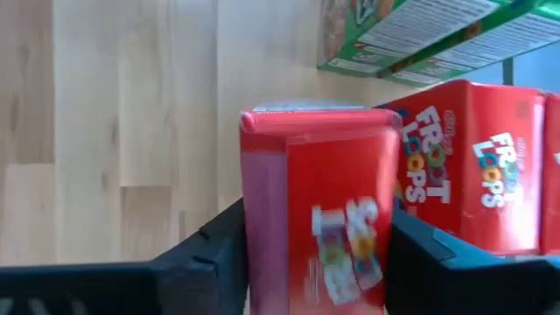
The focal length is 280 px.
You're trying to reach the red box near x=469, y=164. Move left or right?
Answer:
Right, as far as I can tell.
